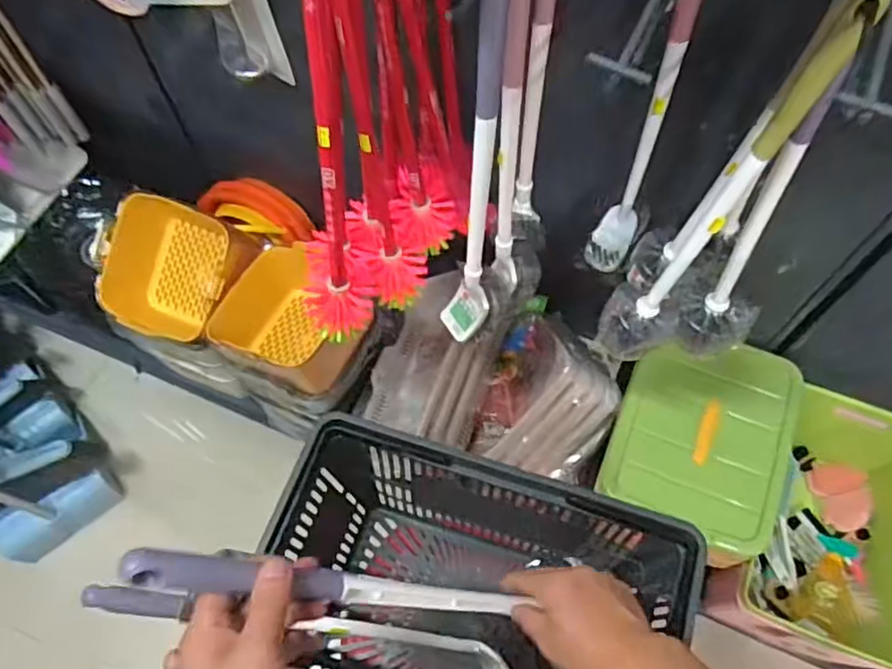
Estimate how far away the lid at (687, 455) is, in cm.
105.6
